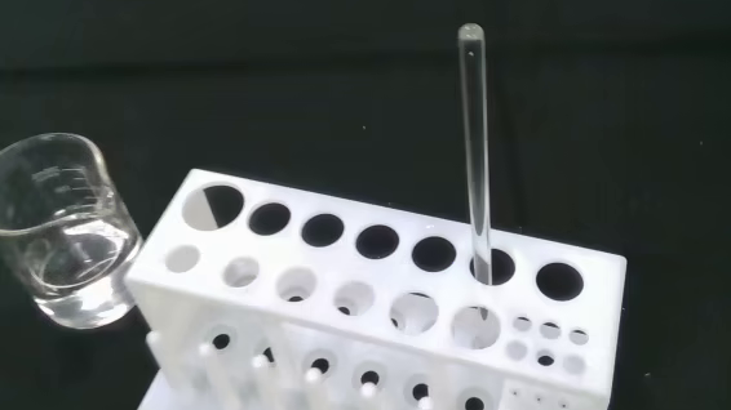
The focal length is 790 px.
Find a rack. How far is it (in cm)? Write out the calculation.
Pixel: (388, 326)
Endpoints: (129, 292), (616, 347)
Span in pixels = sqrt((616 - 129)^2 + (347 - 292)^2) = 490 px
Real span ≈ 22.8 cm
Depth = focal length * real span / span in pixels = 790 * 22.8 / 490 = 36.8 cm
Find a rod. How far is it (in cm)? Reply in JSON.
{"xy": [475, 152], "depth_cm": 28.7}
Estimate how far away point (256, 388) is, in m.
0.412
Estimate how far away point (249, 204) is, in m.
0.400
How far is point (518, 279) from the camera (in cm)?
36.1
